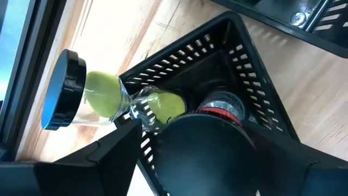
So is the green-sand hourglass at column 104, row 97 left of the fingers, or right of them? Left.
